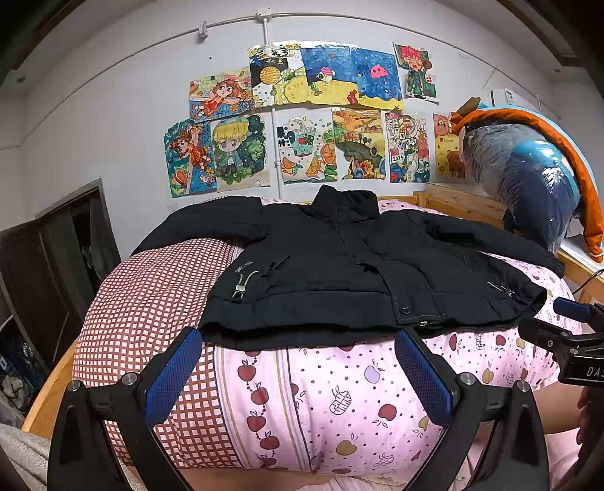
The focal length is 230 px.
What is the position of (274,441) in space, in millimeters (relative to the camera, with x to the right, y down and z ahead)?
(-21, 158, 161)

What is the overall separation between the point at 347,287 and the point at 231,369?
0.488 feet

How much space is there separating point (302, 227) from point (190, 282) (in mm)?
371

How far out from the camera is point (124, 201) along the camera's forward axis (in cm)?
96.0

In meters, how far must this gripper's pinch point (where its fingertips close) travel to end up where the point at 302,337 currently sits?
0.089

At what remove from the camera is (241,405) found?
18.0cm

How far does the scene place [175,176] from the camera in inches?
37.51

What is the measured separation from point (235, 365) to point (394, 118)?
120.4 cm

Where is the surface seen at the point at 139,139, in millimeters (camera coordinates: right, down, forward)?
(-800, -620, 850)

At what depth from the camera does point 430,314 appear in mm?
208

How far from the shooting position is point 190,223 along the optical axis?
1.712 ft

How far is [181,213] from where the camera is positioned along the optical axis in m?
0.557

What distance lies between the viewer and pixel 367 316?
21.4cm

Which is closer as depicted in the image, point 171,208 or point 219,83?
point 219,83

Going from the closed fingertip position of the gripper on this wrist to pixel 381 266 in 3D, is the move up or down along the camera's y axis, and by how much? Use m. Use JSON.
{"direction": "up", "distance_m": 0.029}

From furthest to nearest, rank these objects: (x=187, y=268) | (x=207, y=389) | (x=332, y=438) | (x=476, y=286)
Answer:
(x=187, y=268) → (x=476, y=286) → (x=207, y=389) → (x=332, y=438)

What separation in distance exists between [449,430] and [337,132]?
111.3 centimetres

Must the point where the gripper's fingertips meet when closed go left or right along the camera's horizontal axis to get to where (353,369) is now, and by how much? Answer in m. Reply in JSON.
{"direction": "right", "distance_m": 0.051}

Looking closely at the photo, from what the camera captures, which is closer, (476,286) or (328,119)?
(476,286)

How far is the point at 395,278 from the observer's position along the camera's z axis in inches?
10.23

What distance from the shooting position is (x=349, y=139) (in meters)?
0.955

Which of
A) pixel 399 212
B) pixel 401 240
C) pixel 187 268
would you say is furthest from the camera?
pixel 399 212

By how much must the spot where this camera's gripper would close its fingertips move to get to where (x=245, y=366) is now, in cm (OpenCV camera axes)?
(-5.0, 6.4, 7.1)

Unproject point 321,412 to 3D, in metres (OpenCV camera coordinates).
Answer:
(0.020, 0.130, 0.171)

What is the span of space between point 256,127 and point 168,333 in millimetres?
957

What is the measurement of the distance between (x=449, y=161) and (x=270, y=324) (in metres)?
1.339

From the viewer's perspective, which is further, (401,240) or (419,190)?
(419,190)
